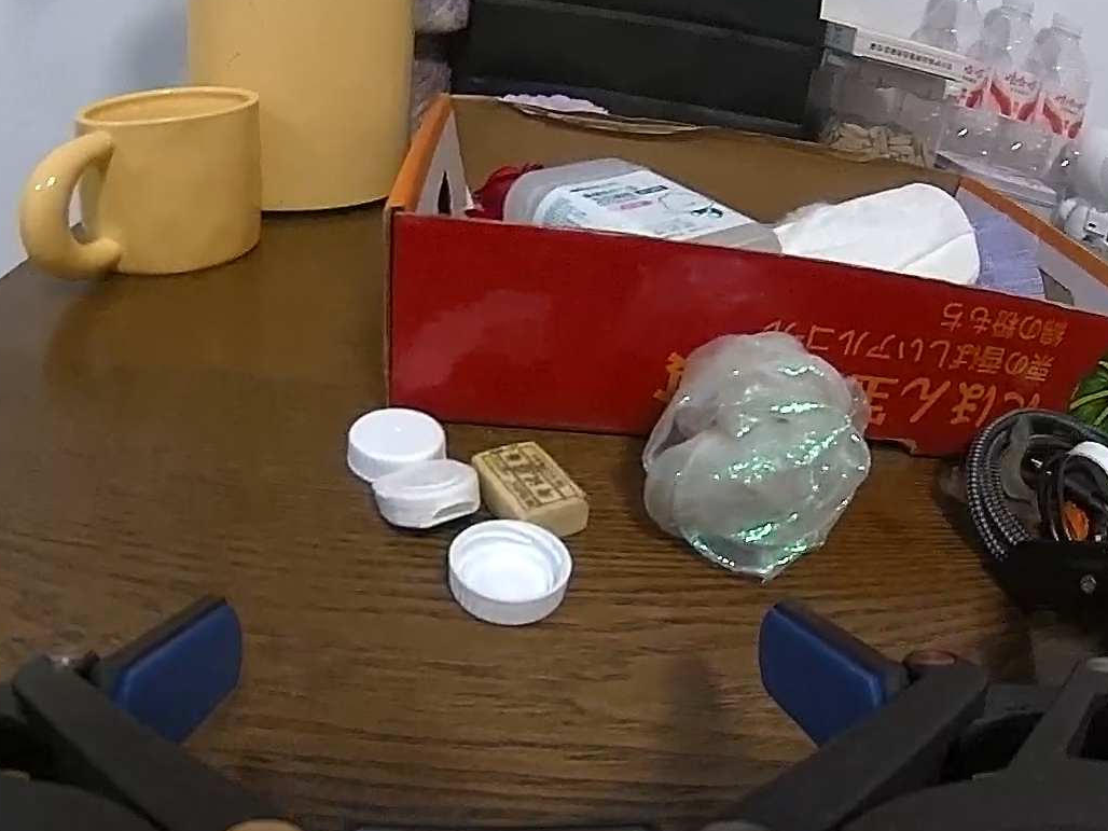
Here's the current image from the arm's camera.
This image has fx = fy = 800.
**Question:** Is it false that the yellow mug is bigger than the white bottle cap at (510, 571) in real life?
**Answer:** No

**Question:** Suppose a depth sensor read the white bottle cap at (510, 571) as exactly as far away as the yellow mug, and the reading for the yellow mug was accurate. Was the reading for the white bottle cap at (510, 571) too low or too high?
**Answer:** Too high

**Question:** Two boxes are each made to snugly fit one item, the yellow mug or the white bottle cap at (510, 571). Which box is made for the white bottle cap at (510, 571), the smaller box or the bigger box?
**Answer:** The smaller box

**Question:** If someone meant to list the yellow mug and the white bottle cap at (510, 571) from left to right but mistakenly went right to left, which would they name first, the yellow mug or the white bottle cap at (510, 571)?
**Answer:** The white bottle cap

**Question:** Starting at the camera, which would the arm touch after the longer straight move, the yellow mug or the white bottle cap at (510, 571)?
**Answer:** The yellow mug

**Question:** Which side of the white bottle cap at (510, 571) needs a block so the yellow mug can't slide sideways into it, right or left, from the camera's view?
**Answer:** Left

